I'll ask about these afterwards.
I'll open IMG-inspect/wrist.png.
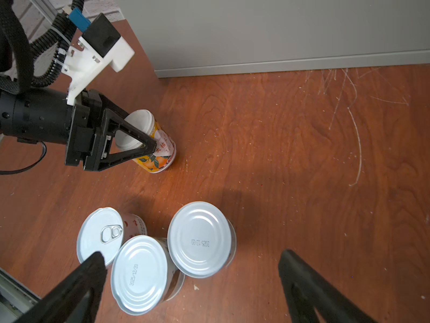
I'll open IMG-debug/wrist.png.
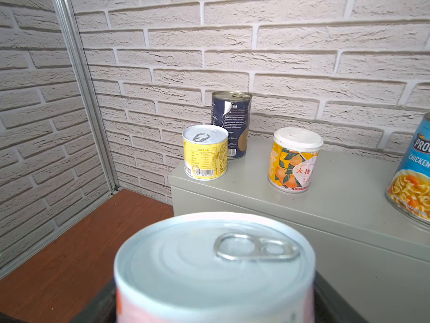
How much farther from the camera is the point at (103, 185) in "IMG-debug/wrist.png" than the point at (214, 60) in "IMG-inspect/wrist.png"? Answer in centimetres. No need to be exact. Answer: 50 centimeters.
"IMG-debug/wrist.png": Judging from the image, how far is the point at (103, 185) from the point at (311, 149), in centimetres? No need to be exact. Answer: Roughly 90 centimeters.
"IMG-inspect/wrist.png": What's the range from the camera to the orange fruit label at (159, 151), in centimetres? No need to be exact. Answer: Roughly 26 centimeters.
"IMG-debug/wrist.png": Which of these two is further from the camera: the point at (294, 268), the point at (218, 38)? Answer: The point at (218, 38).
